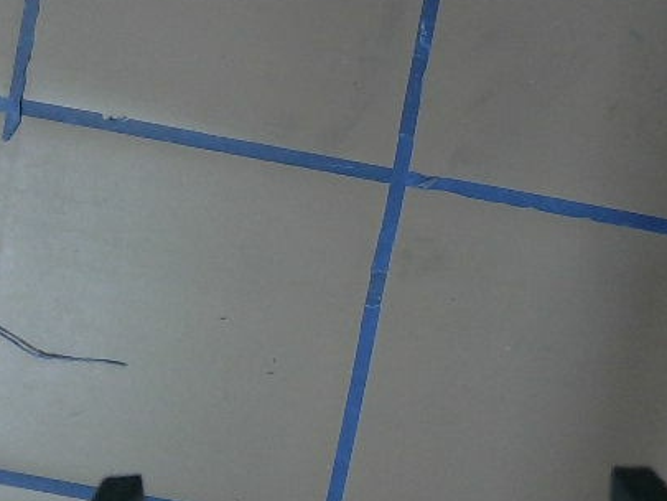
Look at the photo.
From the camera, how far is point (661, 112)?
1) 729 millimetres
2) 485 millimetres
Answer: 2
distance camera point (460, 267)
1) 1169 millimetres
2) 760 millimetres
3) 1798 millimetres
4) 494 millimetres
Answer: 4
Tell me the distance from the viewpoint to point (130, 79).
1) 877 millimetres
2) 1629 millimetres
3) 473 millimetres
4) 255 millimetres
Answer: 3
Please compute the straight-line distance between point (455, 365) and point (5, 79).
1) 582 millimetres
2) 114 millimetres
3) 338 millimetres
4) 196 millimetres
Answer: 3
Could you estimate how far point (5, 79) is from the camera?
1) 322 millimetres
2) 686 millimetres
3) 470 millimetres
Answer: 3
